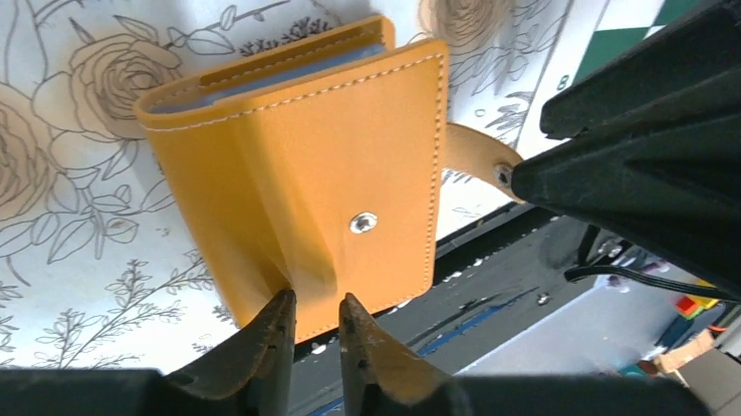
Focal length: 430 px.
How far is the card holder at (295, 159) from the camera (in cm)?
11.7
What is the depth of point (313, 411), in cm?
25.4
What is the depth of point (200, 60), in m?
0.109
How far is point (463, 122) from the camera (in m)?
0.168
